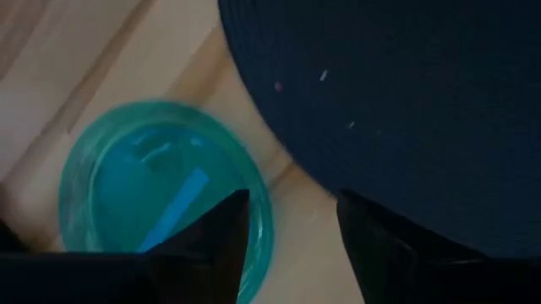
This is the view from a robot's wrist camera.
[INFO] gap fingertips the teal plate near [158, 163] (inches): 4.6
